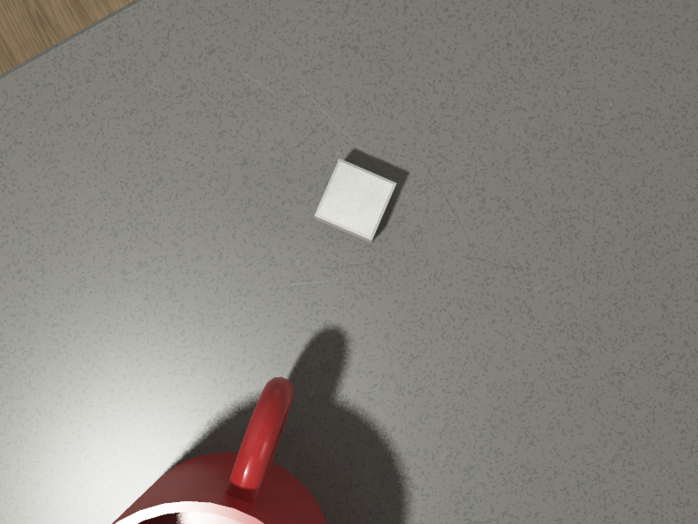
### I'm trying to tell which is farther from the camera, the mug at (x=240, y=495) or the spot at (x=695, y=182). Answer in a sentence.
The spot at (x=695, y=182) is farther.

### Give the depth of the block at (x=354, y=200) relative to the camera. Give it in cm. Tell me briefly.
44.0 centimeters.

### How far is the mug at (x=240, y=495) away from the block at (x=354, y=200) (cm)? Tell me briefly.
Close to 12.6 centimeters.

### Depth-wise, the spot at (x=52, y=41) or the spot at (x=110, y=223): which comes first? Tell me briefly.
Going with the spot at (x=110, y=223).

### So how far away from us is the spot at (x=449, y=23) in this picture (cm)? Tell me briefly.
46.5 centimeters or so.

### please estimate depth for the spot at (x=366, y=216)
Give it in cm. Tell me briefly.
About 44.0 centimeters.

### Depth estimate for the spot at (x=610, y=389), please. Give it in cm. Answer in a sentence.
It's 46.1 centimeters away.

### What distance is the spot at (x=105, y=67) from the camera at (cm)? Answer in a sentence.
It's roughly 46.5 centimeters from the lens.

